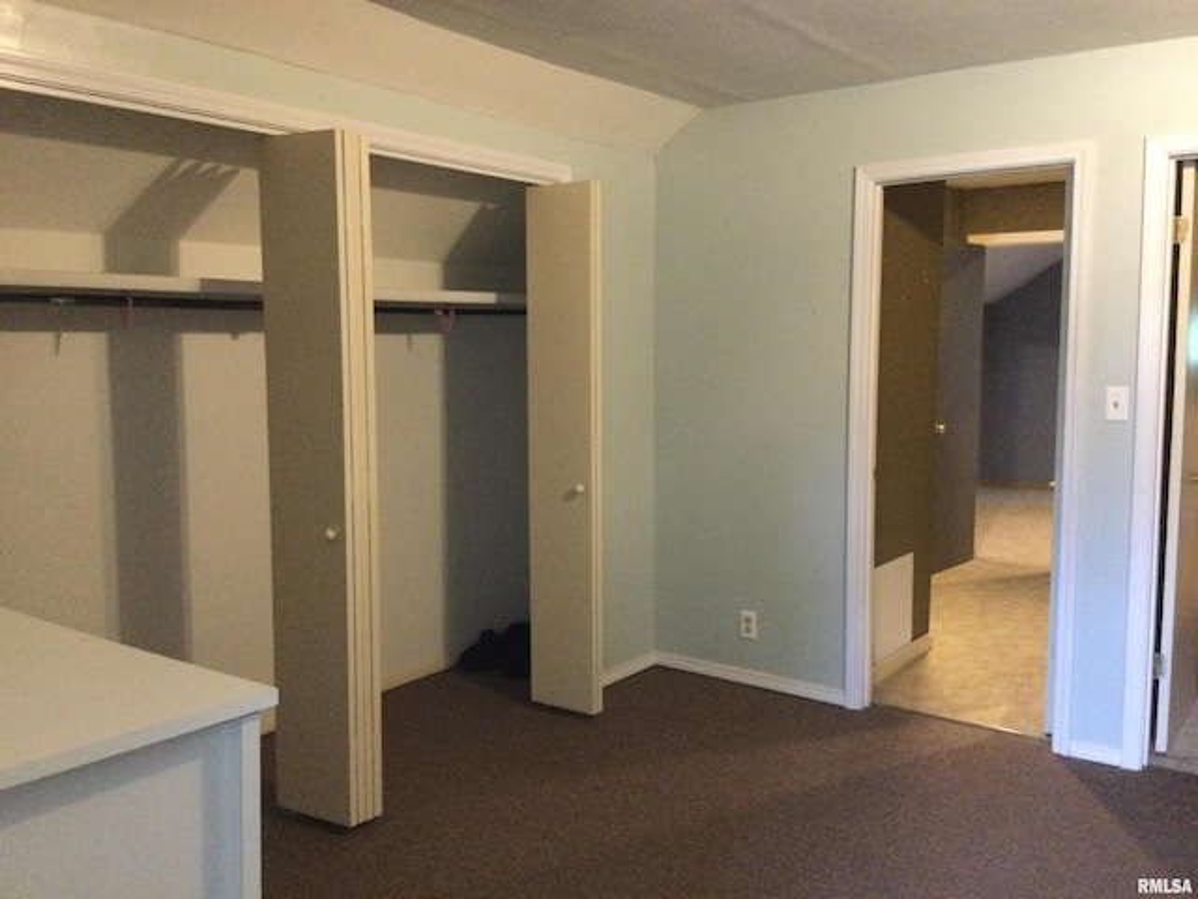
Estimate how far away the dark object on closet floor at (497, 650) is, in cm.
452.3
